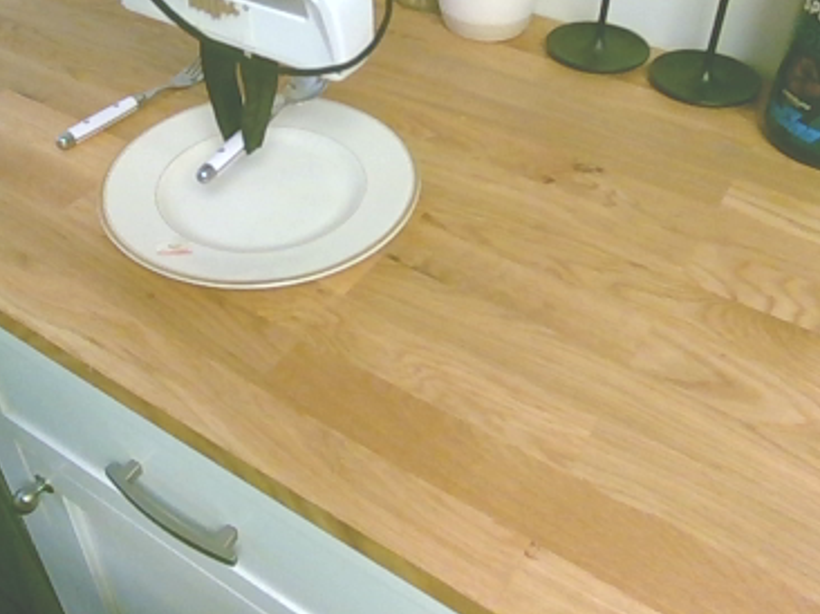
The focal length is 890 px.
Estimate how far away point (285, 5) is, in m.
0.56
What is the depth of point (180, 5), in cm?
61.3
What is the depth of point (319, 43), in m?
0.57
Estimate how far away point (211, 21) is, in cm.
60.5
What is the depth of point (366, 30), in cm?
57.3
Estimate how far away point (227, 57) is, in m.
0.63
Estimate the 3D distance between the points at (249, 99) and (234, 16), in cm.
7.0
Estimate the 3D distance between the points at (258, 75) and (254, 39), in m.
0.03
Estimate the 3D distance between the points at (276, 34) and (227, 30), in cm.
4.2
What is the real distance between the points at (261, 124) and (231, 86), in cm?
3.6
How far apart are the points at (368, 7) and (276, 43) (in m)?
0.07
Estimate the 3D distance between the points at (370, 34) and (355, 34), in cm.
2.1
